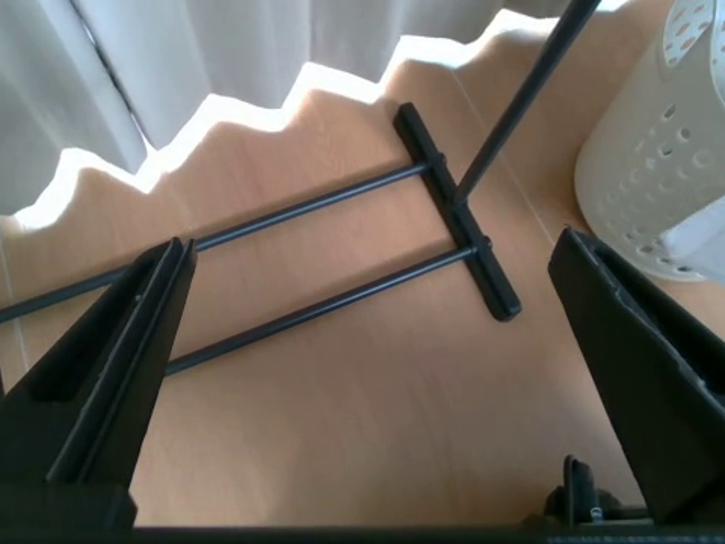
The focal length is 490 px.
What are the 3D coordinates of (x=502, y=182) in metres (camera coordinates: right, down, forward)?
(0.243, -0.158, 0.883)

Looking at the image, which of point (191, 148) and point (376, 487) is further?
point (191, 148)

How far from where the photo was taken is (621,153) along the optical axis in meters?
0.725

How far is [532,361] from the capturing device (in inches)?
30.76

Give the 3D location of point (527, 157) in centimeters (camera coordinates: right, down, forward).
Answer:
(29.5, -20.6, 90.6)

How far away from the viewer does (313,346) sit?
0.753m

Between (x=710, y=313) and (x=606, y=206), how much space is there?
0.264 meters

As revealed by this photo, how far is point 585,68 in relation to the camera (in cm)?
99.5

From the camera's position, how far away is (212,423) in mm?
702

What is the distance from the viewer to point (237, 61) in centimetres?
73.0

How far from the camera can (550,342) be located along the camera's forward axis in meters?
0.795

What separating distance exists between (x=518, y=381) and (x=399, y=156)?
0.424m

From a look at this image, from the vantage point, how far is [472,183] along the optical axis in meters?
0.750

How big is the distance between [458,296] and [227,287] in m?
0.366

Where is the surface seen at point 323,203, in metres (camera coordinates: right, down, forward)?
(-0.065, -0.114, 0.816)

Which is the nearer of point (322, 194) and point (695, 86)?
point (695, 86)

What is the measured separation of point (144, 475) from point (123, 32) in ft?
1.892

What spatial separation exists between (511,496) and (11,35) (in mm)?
859

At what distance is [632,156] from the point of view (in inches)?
27.66

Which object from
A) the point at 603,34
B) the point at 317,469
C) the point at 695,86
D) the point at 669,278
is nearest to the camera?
the point at 695,86

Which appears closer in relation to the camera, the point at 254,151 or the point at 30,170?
the point at 30,170

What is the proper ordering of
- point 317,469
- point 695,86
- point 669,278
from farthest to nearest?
point 669,278, point 317,469, point 695,86

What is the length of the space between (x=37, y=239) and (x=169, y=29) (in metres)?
0.393
